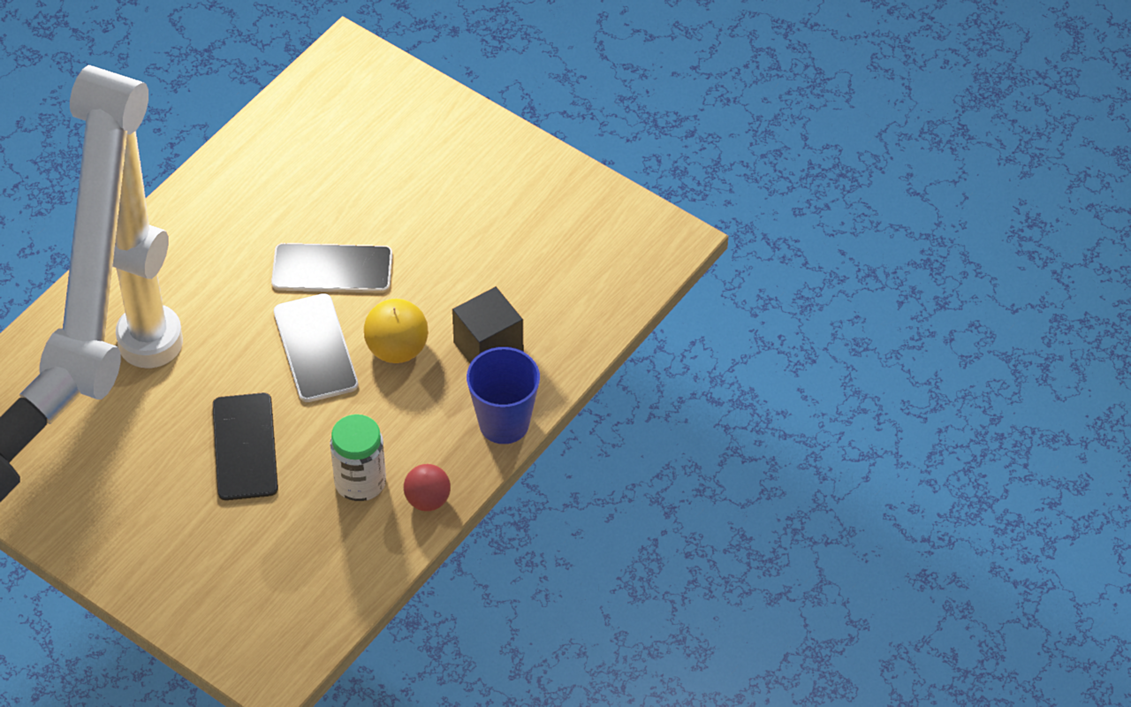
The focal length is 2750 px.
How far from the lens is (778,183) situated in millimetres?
4832

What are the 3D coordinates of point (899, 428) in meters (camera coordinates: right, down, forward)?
(0.549, 0.123, 4.524)

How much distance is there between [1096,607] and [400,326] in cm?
146.7

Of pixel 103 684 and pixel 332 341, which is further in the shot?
pixel 103 684

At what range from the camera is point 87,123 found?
3072 millimetres

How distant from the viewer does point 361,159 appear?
363.0 cm

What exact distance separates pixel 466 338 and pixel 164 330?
0.376 m

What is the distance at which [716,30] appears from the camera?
5.046 metres

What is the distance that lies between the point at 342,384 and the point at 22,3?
1948 millimetres

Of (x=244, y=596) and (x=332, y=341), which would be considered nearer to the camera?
(x=244, y=596)

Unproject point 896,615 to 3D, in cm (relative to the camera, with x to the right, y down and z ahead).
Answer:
(51.9, 41.1, 431.3)

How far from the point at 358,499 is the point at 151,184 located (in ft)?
5.450

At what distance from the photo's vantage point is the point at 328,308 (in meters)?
3.473

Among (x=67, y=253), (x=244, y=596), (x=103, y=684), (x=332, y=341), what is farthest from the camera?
(x=67, y=253)

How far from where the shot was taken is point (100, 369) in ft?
9.770

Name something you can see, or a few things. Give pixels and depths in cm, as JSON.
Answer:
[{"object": "ball", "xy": [427, 487], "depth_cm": 326.2}]

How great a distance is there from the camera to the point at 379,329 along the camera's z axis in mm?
3382

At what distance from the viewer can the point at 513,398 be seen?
133.22 inches
